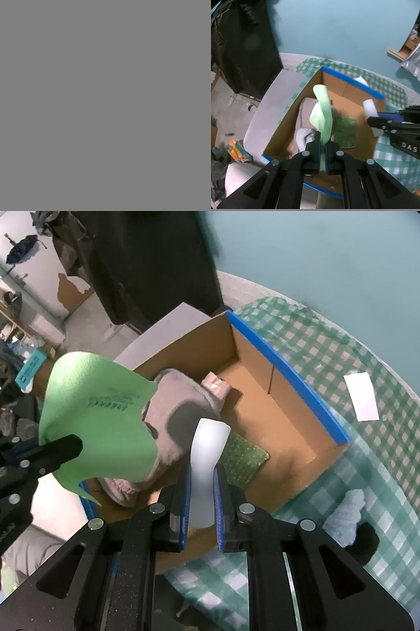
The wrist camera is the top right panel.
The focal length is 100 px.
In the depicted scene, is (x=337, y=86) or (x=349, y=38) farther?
(x=349, y=38)

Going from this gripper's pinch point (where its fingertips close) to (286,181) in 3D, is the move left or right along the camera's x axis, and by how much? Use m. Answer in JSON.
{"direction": "left", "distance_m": 0.026}

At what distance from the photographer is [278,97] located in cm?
36.7

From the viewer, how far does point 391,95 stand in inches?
30.19

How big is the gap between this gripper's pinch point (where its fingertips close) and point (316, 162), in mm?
58

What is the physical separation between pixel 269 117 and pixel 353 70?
813 millimetres

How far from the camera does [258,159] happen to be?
263mm

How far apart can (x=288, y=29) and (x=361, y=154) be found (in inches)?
38.73

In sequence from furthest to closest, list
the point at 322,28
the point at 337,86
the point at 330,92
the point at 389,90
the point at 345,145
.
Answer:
the point at 389,90, the point at 322,28, the point at 330,92, the point at 337,86, the point at 345,145

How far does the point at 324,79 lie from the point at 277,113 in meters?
0.21

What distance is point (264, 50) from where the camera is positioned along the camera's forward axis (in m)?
0.69

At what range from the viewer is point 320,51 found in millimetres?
812

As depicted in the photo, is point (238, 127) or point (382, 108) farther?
point (238, 127)

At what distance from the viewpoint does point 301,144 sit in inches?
8.21

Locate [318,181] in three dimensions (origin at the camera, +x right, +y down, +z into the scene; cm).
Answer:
(0.4, 19.8, 19.9)

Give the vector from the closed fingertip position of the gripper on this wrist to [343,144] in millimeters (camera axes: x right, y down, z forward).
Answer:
(78, 85, 151)

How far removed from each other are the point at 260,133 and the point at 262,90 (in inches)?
27.24

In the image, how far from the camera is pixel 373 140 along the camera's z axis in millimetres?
211

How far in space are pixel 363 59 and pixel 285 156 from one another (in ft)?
2.96

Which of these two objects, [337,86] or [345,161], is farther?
[337,86]

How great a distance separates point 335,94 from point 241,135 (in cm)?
125.3

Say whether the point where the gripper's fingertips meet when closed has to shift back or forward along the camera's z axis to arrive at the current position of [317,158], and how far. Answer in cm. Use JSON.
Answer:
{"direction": "back", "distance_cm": 5.3}

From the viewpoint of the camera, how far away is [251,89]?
783 millimetres

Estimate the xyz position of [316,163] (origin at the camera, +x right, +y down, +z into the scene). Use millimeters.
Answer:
(1, 48, 71)

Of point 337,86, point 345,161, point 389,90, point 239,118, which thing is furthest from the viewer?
point 239,118

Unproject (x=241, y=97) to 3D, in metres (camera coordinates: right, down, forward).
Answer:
(-1.112, -0.116, 1.176)

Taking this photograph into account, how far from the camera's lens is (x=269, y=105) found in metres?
0.35
